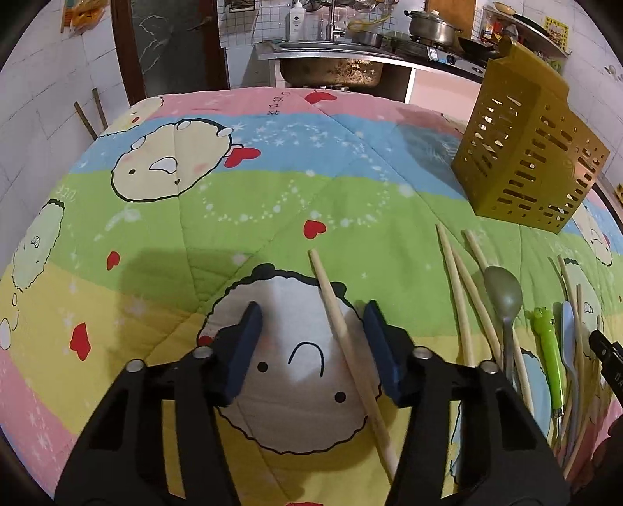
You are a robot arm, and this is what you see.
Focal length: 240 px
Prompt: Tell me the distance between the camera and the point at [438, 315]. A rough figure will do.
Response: 12 cm

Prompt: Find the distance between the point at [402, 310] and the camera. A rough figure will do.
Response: 12 cm

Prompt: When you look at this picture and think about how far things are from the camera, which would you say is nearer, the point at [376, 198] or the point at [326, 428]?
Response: The point at [326, 428]

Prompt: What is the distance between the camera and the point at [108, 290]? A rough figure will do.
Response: 11 cm

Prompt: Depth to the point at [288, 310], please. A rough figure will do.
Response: 12 cm

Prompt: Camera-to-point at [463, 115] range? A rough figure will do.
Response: 99 cm

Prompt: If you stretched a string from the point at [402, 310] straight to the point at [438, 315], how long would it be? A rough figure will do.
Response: 2 cm

